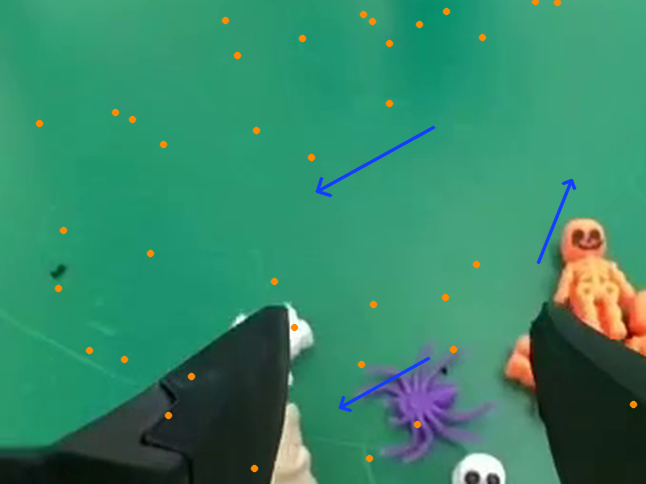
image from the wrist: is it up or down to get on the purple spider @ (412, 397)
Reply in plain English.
Needs to go down.

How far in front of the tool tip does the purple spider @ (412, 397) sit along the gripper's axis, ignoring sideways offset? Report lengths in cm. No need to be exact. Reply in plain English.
Around 5 centimetres forward.

